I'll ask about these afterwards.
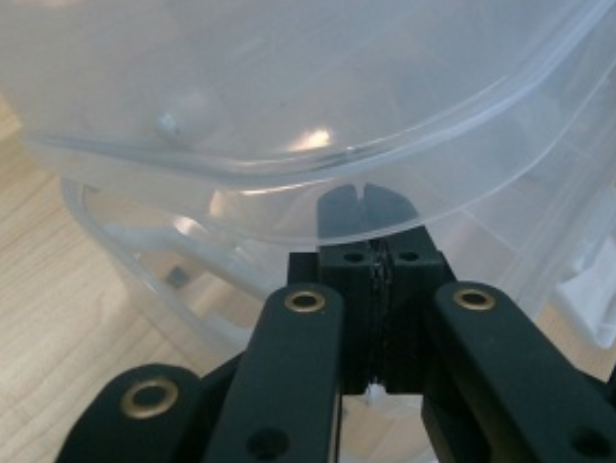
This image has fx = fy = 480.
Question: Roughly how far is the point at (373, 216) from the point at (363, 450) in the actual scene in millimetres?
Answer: 184 mm

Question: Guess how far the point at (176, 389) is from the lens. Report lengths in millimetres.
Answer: 61 mm

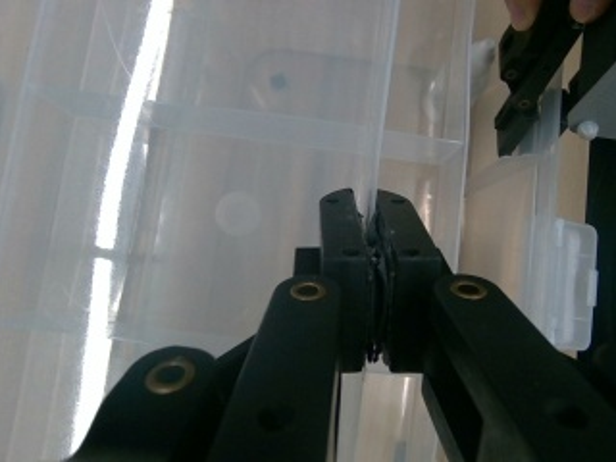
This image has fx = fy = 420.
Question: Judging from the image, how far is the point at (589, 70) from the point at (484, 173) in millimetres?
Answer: 158 mm

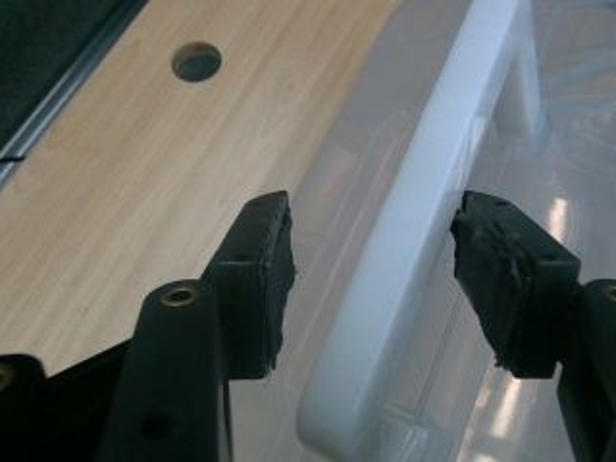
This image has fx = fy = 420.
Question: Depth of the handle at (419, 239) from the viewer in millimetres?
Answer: 92 mm

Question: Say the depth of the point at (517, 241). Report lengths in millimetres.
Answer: 81 mm

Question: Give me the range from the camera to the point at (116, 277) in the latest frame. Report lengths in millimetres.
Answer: 356 mm

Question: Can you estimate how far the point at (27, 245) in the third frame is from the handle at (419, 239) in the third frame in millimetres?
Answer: 380 mm

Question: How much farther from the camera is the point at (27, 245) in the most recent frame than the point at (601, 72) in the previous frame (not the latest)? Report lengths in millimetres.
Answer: 236 mm

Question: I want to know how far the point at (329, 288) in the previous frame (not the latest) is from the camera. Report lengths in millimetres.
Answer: 77 mm

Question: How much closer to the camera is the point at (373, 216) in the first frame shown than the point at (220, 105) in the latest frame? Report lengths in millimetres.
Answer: 300 mm

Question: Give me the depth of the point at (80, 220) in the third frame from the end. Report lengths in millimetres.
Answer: 290 mm

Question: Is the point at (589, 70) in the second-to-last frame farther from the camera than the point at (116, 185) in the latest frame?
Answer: No

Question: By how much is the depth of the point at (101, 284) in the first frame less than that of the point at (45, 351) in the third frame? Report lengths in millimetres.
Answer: 65 mm

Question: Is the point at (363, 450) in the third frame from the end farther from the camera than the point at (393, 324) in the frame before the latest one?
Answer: Yes

